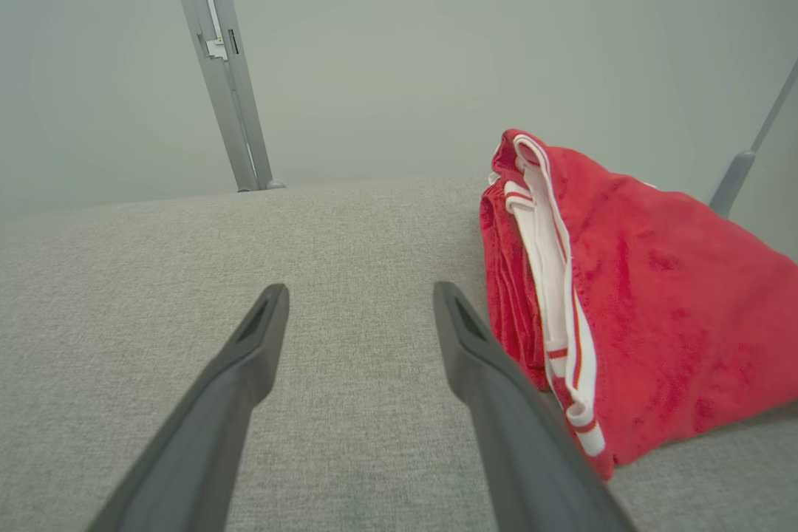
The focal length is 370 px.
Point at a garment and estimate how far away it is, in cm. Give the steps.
Pixel: (655, 315)
Edges: (515, 130), (737, 420)
Size in pixels = √((737 − 515)² + (420 − 130)²) = 365 px
Actual size ≈ 17.5 cm
Depth = focal length × actual size ÷ size in pixels = 370 × 17.5 ÷ 365 = 17.7 cm
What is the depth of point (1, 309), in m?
0.270
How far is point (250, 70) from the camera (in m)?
0.617
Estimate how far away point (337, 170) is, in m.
0.727
